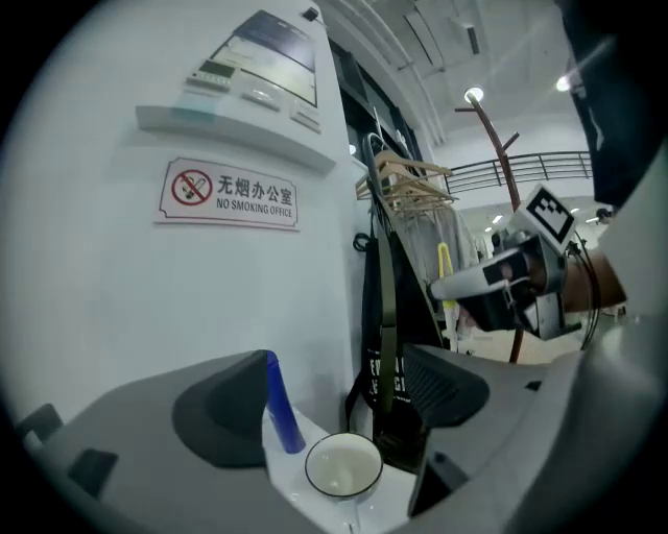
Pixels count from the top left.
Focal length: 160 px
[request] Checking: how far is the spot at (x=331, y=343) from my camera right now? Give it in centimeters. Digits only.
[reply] 34.9
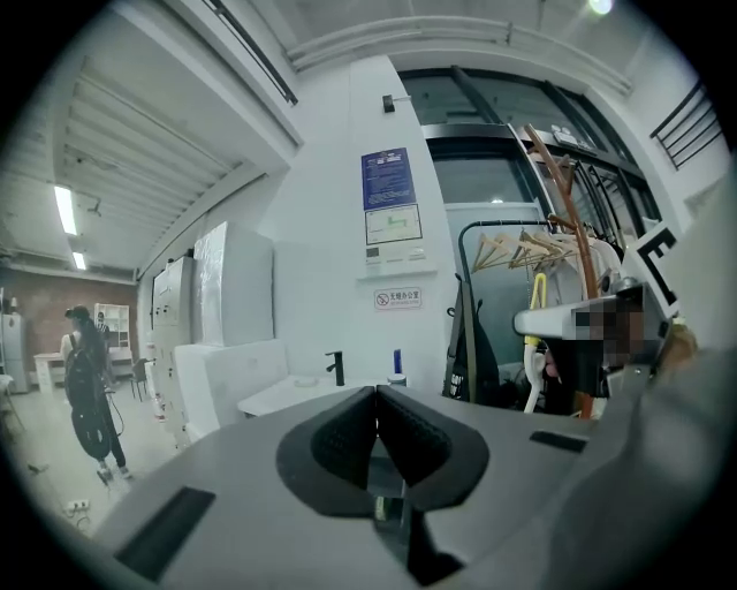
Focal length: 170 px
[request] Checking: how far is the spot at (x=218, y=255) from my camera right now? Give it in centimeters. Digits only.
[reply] 75.6
